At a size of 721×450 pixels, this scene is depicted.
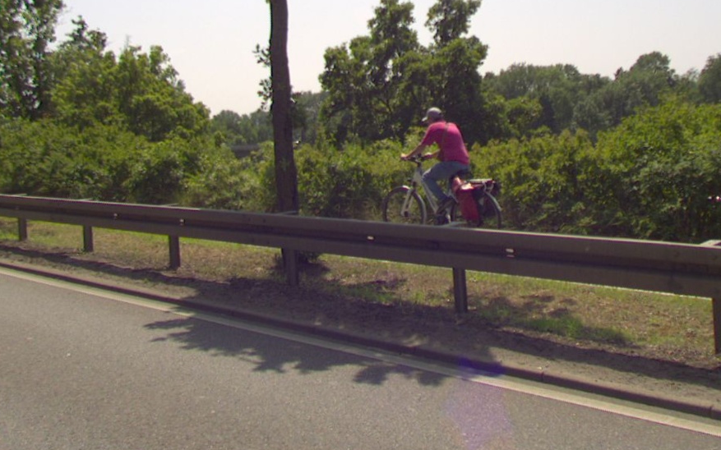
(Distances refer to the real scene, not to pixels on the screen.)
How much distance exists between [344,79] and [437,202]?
33.9 feet

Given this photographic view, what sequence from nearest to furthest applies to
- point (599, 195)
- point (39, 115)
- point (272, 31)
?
1. point (272, 31)
2. point (599, 195)
3. point (39, 115)

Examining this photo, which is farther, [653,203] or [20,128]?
[20,128]

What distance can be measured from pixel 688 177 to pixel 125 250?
7106 mm

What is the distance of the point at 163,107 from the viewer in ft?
76.0

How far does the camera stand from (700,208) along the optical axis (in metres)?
8.82

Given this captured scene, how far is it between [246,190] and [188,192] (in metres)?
1.56

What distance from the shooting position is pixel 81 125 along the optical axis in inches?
938

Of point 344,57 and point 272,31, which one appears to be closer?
point 272,31

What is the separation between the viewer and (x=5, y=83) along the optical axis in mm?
26763

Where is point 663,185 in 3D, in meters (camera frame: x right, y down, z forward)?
(3.37, -0.43, 9.12)

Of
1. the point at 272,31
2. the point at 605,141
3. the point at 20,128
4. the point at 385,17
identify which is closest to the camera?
the point at 272,31

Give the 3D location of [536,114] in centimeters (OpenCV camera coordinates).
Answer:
(412, -253, 1904)

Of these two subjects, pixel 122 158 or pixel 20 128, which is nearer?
pixel 122 158

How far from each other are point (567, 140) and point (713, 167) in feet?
10.9

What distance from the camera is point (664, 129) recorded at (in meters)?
9.90

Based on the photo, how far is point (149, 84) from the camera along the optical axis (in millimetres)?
23907

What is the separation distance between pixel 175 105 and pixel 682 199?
17.7 m

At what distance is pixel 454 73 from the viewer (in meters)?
20.4

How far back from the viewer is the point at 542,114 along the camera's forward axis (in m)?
19.1

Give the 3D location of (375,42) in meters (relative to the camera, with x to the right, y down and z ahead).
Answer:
(0.37, -4.49, 20.37)

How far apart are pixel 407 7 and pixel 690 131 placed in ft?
36.4

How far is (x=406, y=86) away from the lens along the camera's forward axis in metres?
20.9
